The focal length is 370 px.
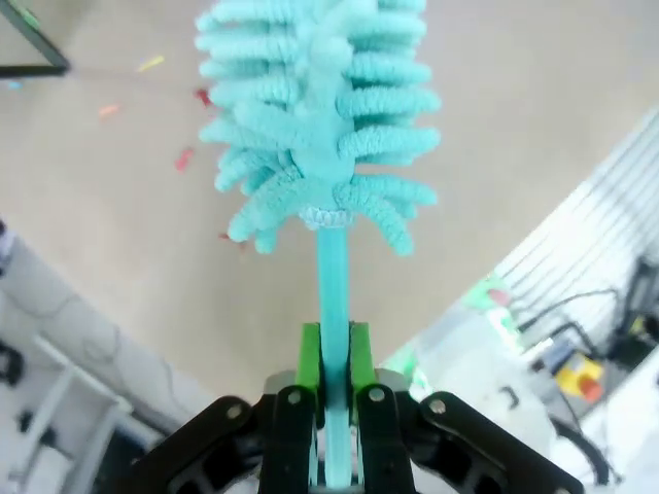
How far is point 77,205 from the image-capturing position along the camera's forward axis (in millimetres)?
293

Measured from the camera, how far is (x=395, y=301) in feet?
1.171

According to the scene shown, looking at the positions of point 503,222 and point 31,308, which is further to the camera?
point 31,308

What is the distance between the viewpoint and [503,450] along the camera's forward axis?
8.0cm

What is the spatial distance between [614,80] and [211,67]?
38.5cm

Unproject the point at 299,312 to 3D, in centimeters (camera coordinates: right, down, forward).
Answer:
(-3.1, 5.7, 35.5)

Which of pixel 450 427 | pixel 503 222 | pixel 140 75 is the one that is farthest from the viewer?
pixel 503 222

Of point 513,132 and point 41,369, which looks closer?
point 513,132

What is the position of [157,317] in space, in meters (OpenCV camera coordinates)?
(-0.177, 0.065, 0.348)

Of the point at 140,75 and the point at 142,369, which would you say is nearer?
the point at 140,75

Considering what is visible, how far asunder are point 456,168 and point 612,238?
42.8 cm

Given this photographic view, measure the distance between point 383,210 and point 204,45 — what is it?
0.074m

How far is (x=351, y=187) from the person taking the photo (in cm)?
10.1

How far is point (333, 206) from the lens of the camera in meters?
0.104

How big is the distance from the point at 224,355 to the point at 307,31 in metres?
0.349

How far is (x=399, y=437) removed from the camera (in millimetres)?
87

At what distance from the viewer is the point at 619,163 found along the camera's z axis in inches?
18.01

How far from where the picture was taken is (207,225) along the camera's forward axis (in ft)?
1.025

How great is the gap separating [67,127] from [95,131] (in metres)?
0.032

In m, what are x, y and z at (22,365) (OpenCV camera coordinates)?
(-1.686, 0.615, 1.462)

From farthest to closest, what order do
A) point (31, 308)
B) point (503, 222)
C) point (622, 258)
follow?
point (31, 308), point (622, 258), point (503, 222)

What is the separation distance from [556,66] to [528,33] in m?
0.042

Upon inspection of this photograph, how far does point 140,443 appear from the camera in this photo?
1.439 metres
